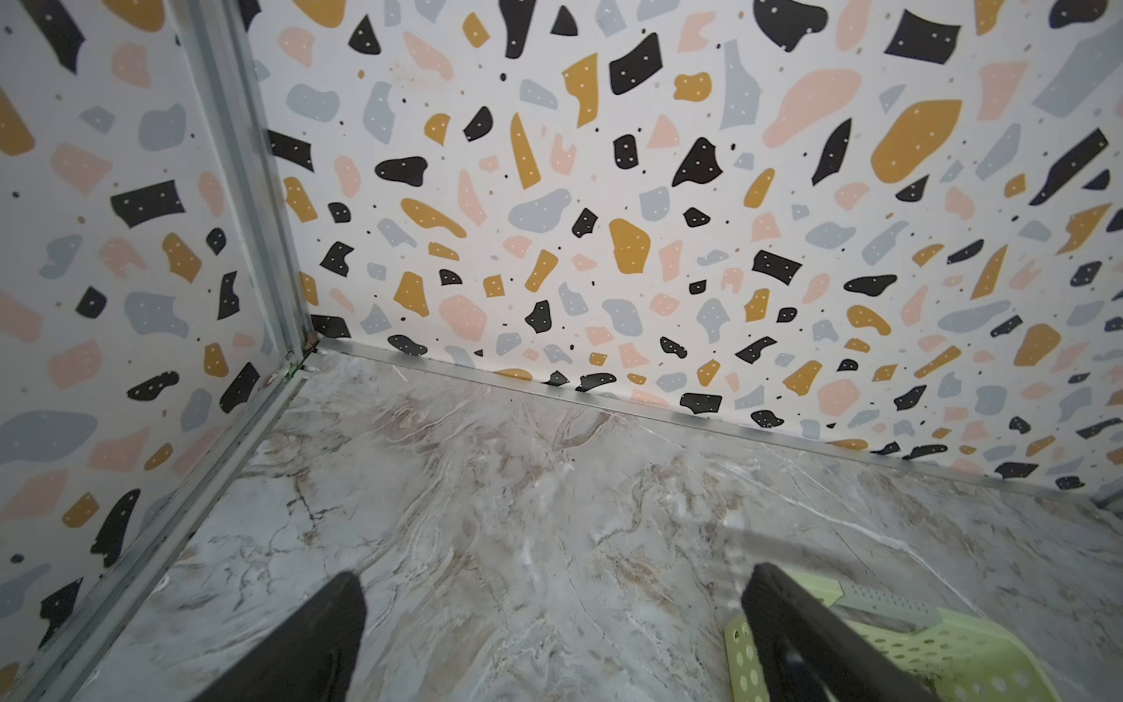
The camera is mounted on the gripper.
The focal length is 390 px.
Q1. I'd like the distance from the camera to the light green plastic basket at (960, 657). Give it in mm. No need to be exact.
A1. 312

